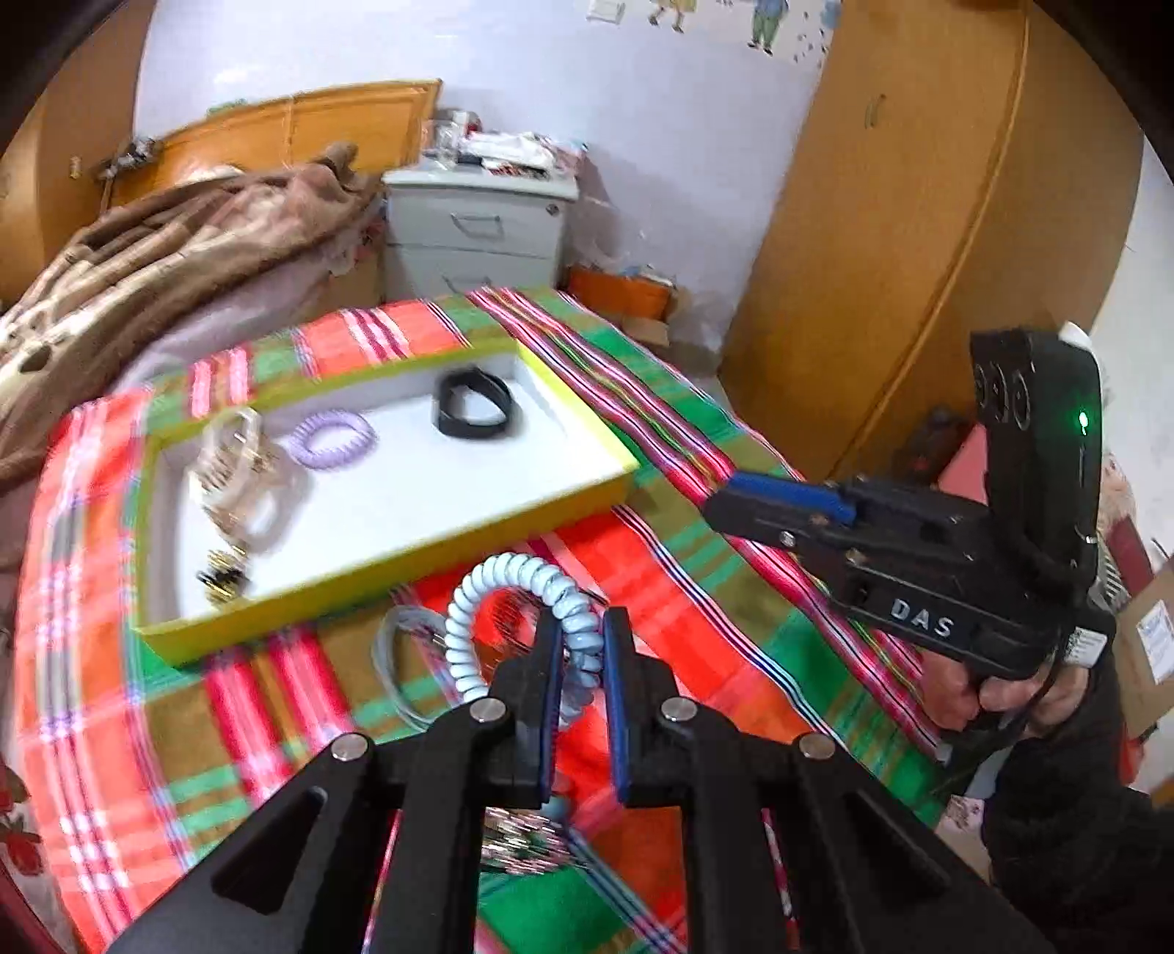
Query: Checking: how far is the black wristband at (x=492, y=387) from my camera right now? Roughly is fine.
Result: About 31cm
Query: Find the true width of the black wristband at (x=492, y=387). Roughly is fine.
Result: About 5cm
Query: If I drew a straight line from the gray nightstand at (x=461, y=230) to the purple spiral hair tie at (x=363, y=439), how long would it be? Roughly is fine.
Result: About 75cm
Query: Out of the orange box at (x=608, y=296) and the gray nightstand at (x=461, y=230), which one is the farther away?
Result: The orange box
